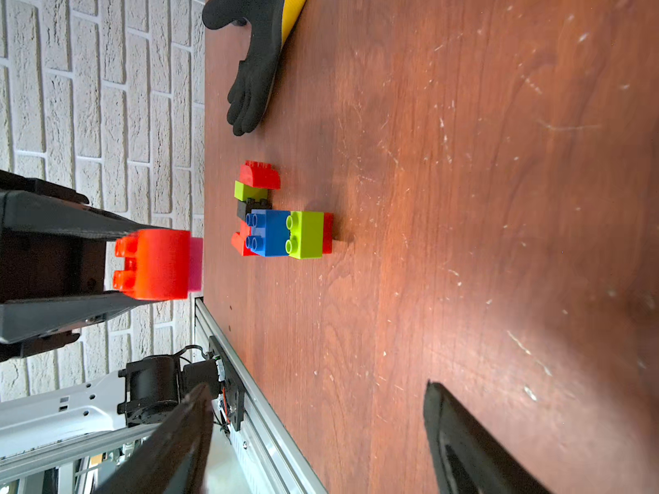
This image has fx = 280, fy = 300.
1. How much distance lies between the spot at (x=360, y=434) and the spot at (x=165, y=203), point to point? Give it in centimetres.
approx. 68.0 centimetres
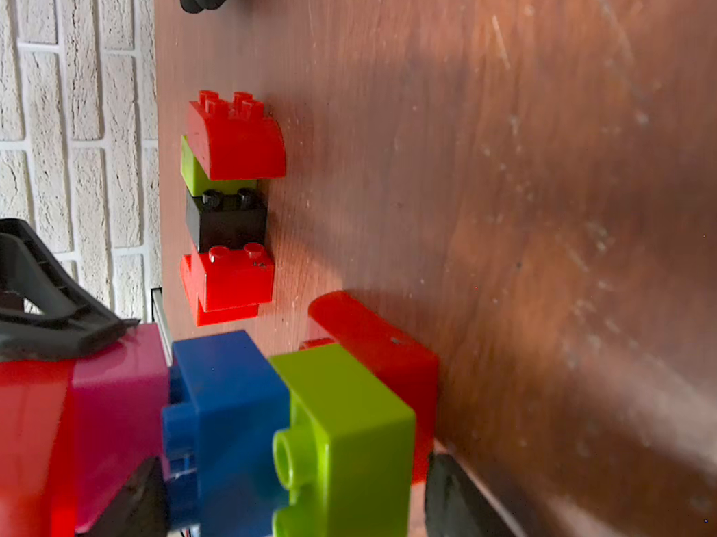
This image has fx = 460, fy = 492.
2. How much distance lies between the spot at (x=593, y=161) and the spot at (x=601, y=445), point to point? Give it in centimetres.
approx. 4.1 centimetres
